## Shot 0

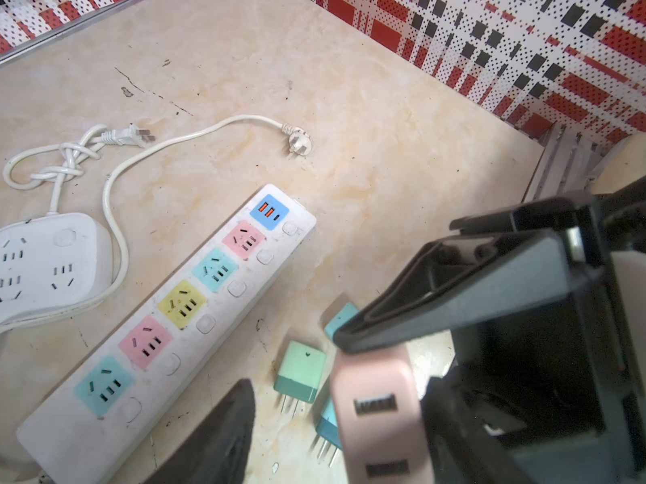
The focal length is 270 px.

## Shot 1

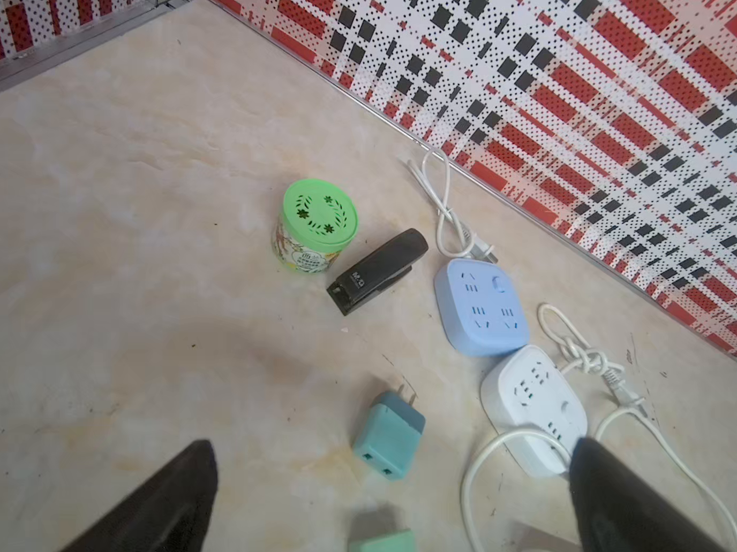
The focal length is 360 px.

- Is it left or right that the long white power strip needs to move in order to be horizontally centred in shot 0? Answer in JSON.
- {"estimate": "right"}
